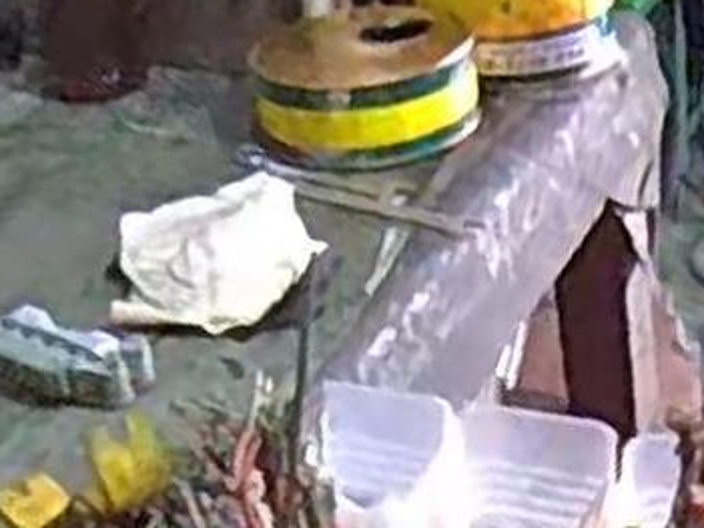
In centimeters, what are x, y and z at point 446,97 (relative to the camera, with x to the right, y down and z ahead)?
(6.7, -12.0, 110.7)

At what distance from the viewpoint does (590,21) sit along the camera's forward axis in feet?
3.92

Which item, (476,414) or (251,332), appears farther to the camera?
(251,332)

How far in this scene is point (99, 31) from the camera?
1236 millimetres

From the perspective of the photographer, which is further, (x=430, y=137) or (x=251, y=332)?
(x=430, y=137)

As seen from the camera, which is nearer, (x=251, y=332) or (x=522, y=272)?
(x=251, y=332)

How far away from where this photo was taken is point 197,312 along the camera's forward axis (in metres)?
0.94

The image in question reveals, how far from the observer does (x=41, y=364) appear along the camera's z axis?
86.9cm

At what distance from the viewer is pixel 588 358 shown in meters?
1.33

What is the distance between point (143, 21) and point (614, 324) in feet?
1.56

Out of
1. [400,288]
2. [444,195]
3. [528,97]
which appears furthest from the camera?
[528,97]

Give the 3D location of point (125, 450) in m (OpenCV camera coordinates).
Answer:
(-0.093, 0.077, 0.658)

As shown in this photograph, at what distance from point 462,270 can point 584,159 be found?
223 millimetres

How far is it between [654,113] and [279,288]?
1.624 feet

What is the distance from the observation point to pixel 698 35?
6.641 ft

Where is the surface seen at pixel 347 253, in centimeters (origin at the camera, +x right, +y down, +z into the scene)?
(-0.2, -0.6, 97.5)

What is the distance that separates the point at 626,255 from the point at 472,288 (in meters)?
0.34

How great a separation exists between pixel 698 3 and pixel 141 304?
126.1 centimetres

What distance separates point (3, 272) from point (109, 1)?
29.9 centimetres

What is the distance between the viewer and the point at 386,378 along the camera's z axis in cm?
91.8

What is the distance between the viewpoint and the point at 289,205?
1022 mm

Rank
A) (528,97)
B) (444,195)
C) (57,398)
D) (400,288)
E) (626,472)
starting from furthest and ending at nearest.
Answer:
(528,97) > (444,195) > (400,288) > (57,398) > (626,472)

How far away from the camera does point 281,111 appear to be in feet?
3.69
